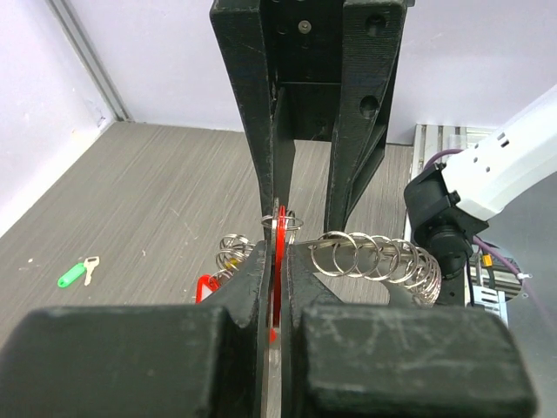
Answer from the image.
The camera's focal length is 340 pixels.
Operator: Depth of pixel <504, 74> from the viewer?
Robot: 555 millimeters.
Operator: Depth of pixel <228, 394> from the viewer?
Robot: 47 millimeters.
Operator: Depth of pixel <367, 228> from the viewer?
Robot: 528 millimeters.
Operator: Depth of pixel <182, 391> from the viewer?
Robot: 30 millimeters.
